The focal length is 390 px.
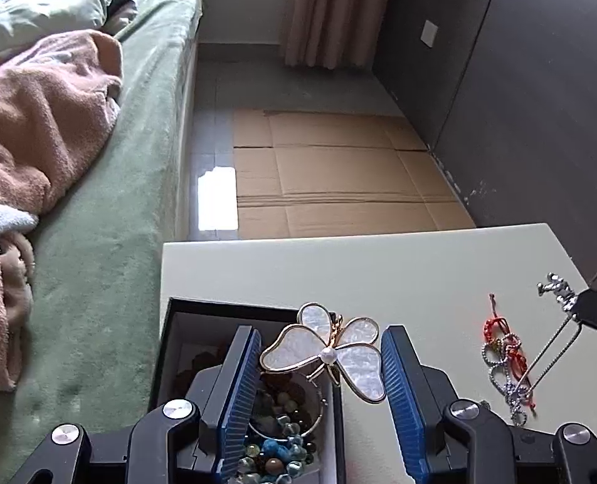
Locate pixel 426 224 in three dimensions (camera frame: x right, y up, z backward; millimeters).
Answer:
(354, 48, -1034)

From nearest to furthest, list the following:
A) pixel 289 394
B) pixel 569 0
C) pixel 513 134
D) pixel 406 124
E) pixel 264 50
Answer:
pixel 289 394
pixel 569 0
pixel 513 134
pixel 406 124
pixel 264 50

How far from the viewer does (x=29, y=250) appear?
0.900 feet

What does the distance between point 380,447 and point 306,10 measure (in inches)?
59.98

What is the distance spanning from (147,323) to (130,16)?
75.3 centimetres

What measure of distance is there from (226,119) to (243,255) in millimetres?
1061

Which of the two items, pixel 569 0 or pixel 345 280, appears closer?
pixel 345 280

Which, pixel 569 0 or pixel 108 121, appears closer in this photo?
pixel 108 121

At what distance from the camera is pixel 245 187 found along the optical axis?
105.0 centimetres

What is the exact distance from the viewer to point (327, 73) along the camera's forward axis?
5.314 ft

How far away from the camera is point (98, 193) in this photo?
0.356 metres

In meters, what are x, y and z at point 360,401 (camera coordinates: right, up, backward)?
(0.043, -0.113, -0.255)

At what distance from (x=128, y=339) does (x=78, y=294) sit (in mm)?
63

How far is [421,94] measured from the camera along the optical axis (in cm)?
130.8

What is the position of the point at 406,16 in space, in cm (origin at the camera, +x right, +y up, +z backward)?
(42.7, 91.7, -133.1)

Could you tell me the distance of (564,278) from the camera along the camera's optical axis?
35.2 cm

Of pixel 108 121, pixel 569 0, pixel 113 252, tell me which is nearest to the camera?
pixel 113 252

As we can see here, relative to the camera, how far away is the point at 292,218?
3.255 ft

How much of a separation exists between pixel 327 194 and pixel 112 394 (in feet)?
2.952

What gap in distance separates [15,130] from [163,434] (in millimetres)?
402

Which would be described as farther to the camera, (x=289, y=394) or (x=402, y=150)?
(x=402, y=150)

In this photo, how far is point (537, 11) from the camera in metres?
0.692

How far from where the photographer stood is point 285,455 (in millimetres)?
193
